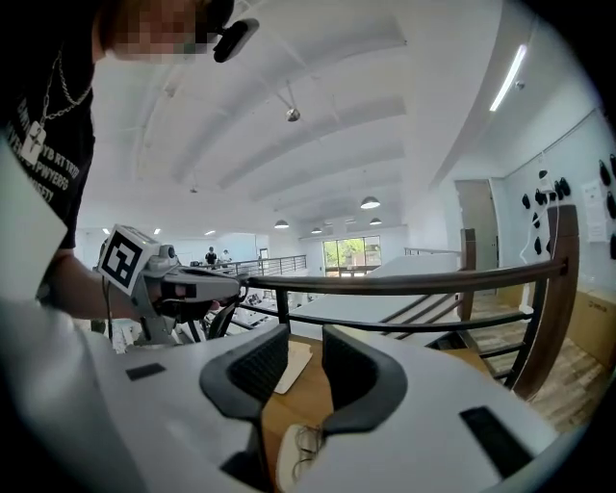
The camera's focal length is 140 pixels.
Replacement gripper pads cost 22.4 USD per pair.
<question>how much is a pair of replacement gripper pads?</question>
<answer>22.4 USD</answer>
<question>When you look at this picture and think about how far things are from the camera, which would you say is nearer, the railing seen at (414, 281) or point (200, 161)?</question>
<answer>the railing seen at (414, 281)</answer>
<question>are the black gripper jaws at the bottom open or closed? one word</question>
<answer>open</answer>
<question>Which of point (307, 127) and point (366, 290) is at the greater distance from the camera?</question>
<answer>point (307, 127)</answer>
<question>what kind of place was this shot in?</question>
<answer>large white indoor room</answer>
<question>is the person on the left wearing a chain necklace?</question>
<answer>yes, they are</answer>
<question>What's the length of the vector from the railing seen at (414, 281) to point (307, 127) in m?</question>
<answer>~3.34 m</answer>
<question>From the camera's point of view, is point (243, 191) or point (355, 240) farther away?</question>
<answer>point (355, 240)</answer>
